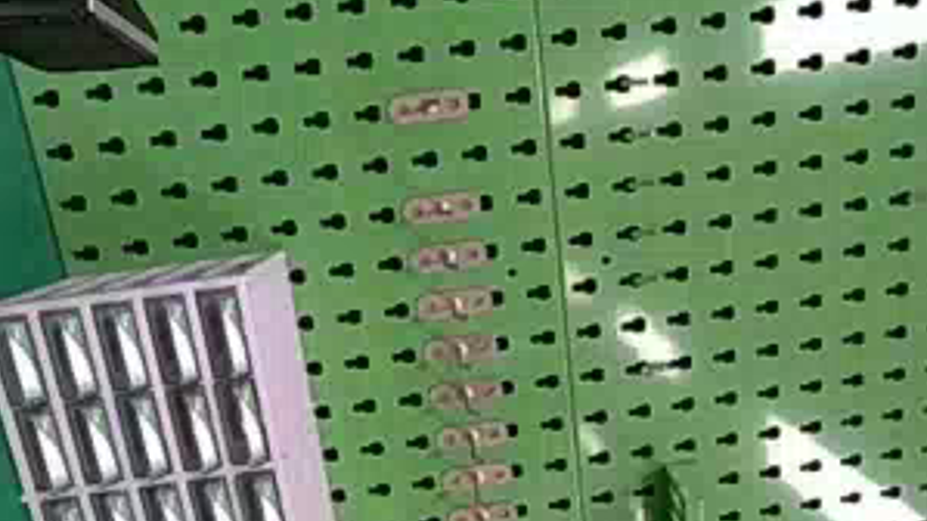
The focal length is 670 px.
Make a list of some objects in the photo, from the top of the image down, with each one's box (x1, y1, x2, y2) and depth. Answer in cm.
1. beige metal hook plate: [391, 90, 471, 124], 64.5 cm
2. beige metal hook plate: [403, 192, 484, 226], 67.2 cm
3. beige metal hook plate: [412, 242, 493, 273], 68.4 cm
4. beige metal hook plate: [419, 288, 499, 323], 69.6 cm
5. beige metal hook plate: [425, 335, 499, 366], 70.7 cm
6. beige metal hook plate: [428, 381, 505, 412], 71.9 cm
7. beige metal hook plate: [440, 422, 512, 450], 73.1 cm
8. beige metal hook plate: [440, 462, 515, 493], 74.3 cm

